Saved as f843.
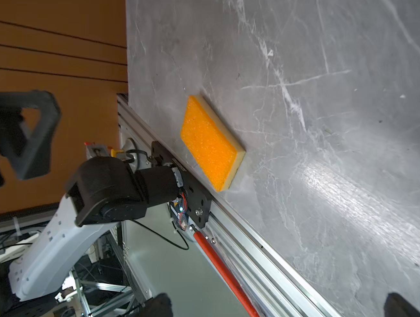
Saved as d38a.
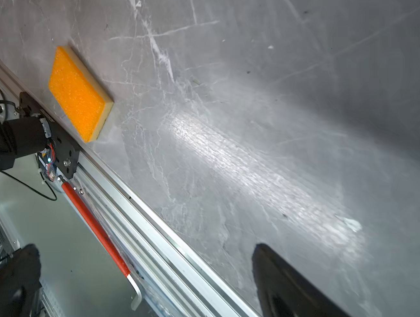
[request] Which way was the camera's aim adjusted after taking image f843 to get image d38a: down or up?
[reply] Down.
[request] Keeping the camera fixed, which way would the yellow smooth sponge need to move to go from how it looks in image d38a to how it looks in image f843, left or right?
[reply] Right.
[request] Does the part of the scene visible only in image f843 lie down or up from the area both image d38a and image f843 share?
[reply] Up.
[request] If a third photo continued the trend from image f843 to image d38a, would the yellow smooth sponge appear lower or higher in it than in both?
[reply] Higher.
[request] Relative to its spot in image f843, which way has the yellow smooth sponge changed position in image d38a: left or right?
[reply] Left.
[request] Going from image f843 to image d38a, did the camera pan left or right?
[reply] Right.
